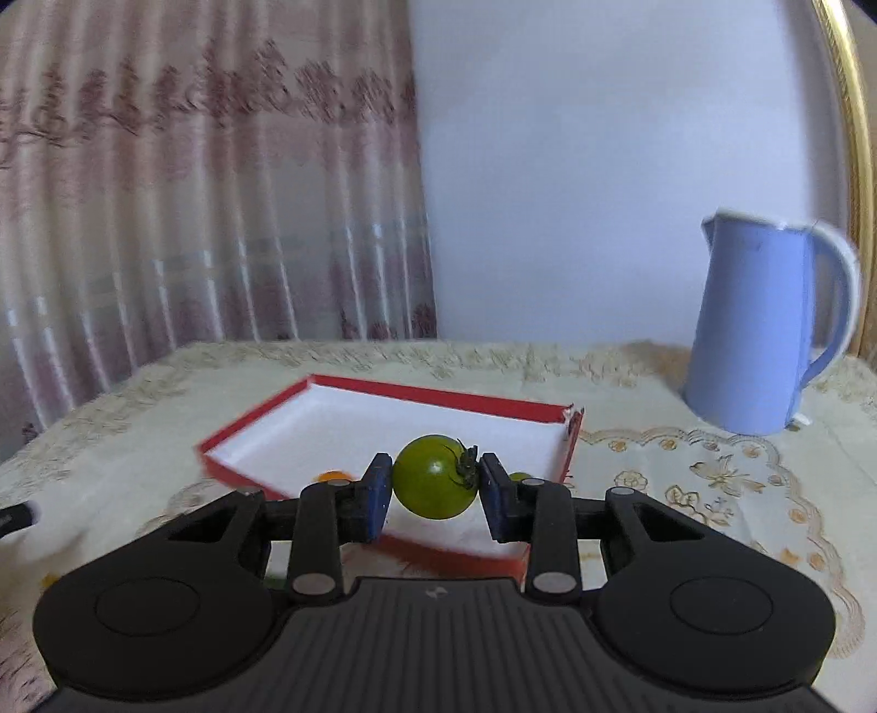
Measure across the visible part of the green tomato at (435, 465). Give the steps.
True size ≈ 2.9 cm
Edges: (435, 435), (435, 520)
Size in the image = 520 - 435 = 85 px
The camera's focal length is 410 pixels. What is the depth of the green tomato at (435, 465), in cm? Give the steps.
Depth = focal length * true size / size in the image = 410 * 2.9 / 85 = 14.0 cm
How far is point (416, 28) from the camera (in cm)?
103.3
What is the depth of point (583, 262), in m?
1.02
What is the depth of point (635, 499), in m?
0.08
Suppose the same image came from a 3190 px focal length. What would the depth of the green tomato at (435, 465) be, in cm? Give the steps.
Depth = focal length * true size / size in the image = 3190 * 2.9 / 85 = 108.8 cm
